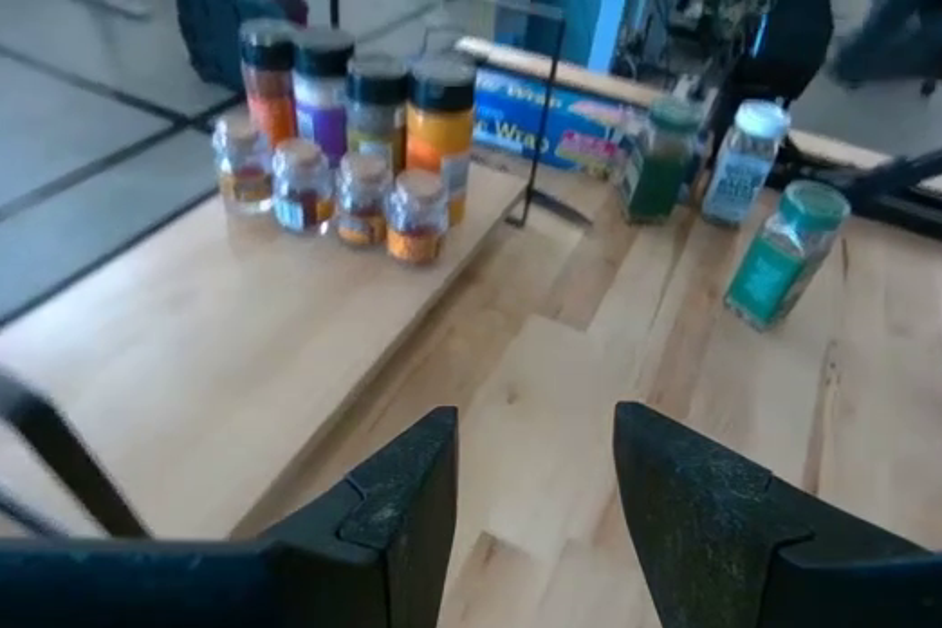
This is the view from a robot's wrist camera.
Operator: Suppose the image is mirrored top-to-bottom; is the black lid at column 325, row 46 then positioned lower in it than the green-lidded jar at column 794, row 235?
Options: yes | no
Robot: yes
Operator: If the photo is revealed on screen with a downward wipe, which of the green-lidded jar or the black lid shows up first?
Options: the black lid | the green-lidded jar
Robot: the black lid
Operator: For the black lid to have a smaller x coordinate than the green-lidded jar, which way must the x-axis increase across the image: left or right?
Options: left | right
Robot: right
Operator: One person says the black lid is left of the green-lidded jar in the camera view; another says right. Which word did the correct person use: right or left?
Options: right | left
Robot: left
